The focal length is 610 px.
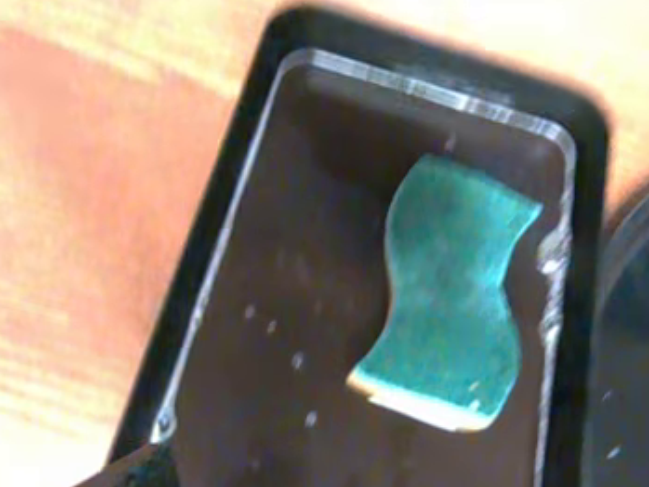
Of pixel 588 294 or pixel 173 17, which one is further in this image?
pixel 173 17

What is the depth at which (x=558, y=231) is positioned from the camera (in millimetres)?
319

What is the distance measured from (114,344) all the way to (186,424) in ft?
0.162

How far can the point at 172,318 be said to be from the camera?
0.872ft

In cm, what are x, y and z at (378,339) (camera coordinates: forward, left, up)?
(26.8, -2.4, -4.3)

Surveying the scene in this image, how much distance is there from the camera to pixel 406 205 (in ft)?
1.011

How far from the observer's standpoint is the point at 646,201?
320 mm

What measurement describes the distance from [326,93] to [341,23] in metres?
0.038

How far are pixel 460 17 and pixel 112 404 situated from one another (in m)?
0.291

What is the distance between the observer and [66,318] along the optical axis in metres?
0.288

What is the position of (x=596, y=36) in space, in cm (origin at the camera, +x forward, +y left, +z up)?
(38.0, -17.9, 13.8)

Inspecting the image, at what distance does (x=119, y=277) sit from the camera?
0.297 meters

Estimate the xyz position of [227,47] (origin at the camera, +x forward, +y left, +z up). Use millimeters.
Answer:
(348, 51, 107)

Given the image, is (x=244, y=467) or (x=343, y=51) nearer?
(x=244, y=467)

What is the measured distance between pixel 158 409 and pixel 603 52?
0.337 m

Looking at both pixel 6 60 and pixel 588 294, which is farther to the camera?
pixel 6 60

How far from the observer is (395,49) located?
32.3cm

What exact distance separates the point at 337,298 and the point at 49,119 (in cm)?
16.5

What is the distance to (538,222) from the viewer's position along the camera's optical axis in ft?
1.049

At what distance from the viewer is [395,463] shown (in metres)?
0.271

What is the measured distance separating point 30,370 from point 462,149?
0.234 m
